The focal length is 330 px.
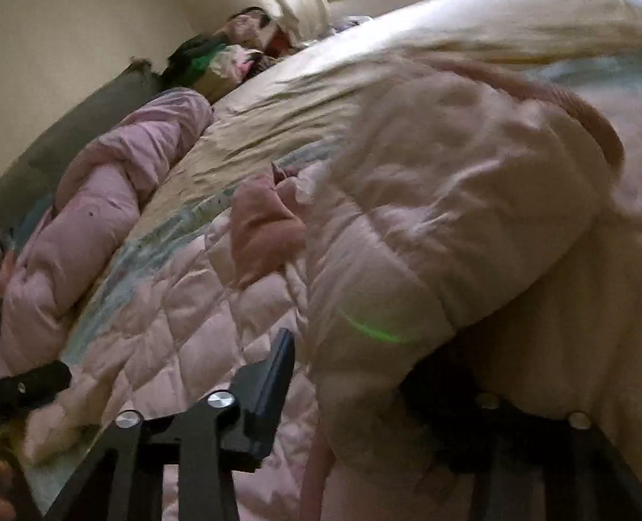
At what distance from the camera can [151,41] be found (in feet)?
6.001

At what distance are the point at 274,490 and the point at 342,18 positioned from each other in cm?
270.7

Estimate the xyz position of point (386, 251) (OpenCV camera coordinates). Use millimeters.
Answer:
(17, -3, 84)

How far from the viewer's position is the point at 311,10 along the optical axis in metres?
1.835

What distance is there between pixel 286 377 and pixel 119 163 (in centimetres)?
98.8

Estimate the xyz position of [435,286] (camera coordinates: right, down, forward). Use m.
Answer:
(0.026, 0.006, 0.071)

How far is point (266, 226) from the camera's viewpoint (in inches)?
11.40

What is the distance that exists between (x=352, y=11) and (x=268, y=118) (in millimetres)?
2021

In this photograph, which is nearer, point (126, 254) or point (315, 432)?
point (315, 432)

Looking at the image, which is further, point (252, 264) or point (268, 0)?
point (268, 0)

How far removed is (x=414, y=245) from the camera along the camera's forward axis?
77 mm

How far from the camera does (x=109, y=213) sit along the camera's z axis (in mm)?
745

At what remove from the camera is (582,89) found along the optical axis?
0.216 metres

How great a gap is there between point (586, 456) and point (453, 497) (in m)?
0.073

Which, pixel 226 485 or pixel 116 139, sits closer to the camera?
pixel 226 485

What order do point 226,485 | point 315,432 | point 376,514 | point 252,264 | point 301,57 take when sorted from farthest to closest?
point 301,57
point 252,264
point 315,432
point 376,514
point 226,485

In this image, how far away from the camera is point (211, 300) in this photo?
0.288 m

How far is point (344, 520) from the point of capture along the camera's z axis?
109mm

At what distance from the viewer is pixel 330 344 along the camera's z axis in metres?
0.089

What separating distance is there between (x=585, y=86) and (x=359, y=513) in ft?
1.337

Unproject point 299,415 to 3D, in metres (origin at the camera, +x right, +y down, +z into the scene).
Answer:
(-0.013, 0.086, 0.166)

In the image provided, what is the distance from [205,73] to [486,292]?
6.452ft

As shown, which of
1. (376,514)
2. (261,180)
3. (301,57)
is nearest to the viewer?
(376,514)
